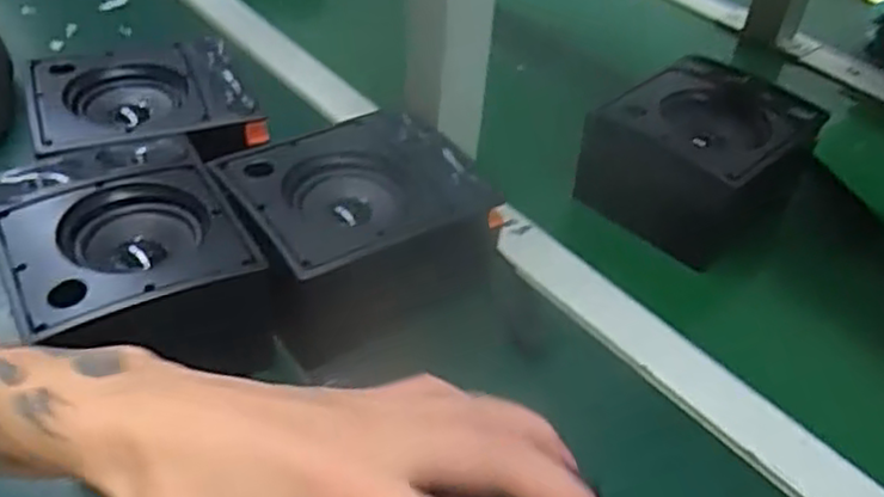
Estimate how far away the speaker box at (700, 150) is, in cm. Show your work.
Edge pixels: (596, 108), (782, 206)
True size: about 15.8 cm
Size in the image = sqrt((782 - 596)^2 + (206 - 108)^2) = 210 px
Focal length: about 820 px
Depth = focal length * true size / size in the image = 820 * 15.8 / 210 = 61.7 cm
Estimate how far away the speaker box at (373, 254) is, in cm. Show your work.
Edge pixels: (273, 293), (501, 197)
True size: about 15.5 cm
Size in the image = sqrt((501 - 273)^2 + (293 - 197)^2) = 247 px
Depth = focal length * true size / size in the image = 820 * 15.5 / 247 = 51.5 cm
